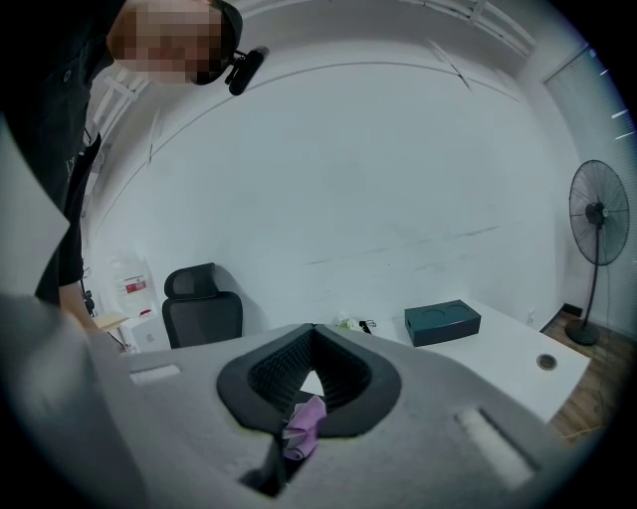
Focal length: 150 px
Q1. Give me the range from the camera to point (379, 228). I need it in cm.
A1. around 56.8 centimeters

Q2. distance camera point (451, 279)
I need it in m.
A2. around 0.526 meters

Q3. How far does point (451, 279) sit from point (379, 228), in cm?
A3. around 41.0 centimeters

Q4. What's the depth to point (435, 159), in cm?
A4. around 50.2 centimeters

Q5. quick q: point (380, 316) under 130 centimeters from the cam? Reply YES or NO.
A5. YES

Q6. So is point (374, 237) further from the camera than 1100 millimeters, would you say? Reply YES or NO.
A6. NO

